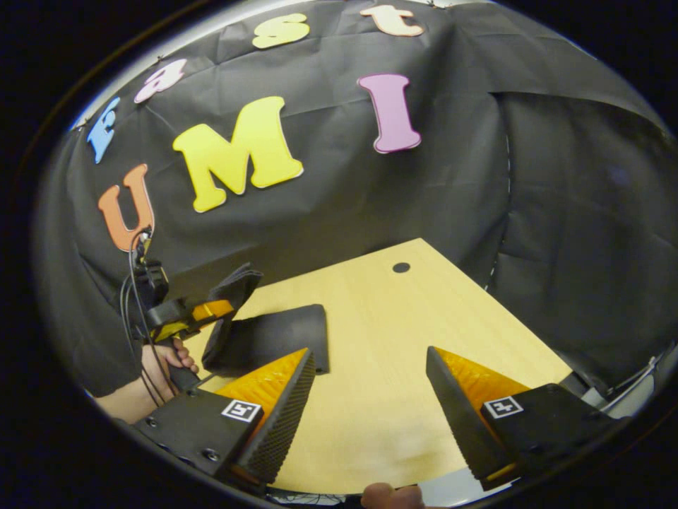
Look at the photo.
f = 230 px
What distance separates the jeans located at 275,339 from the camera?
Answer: about 0.504 m
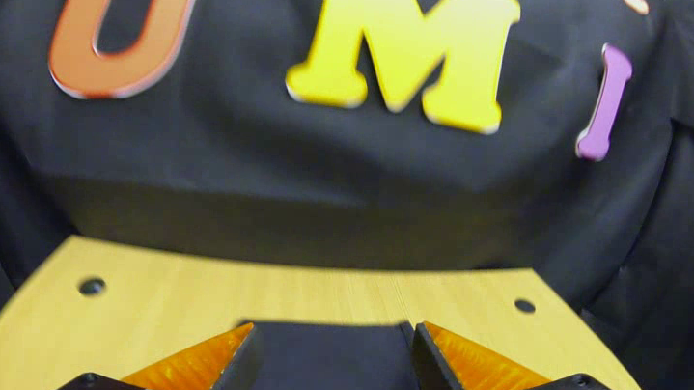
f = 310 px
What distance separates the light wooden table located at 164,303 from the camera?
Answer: about 0.420 m
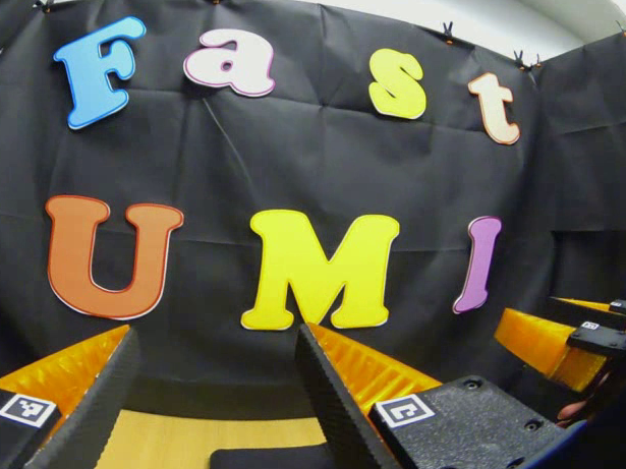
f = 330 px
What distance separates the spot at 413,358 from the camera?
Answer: about 0.724 m
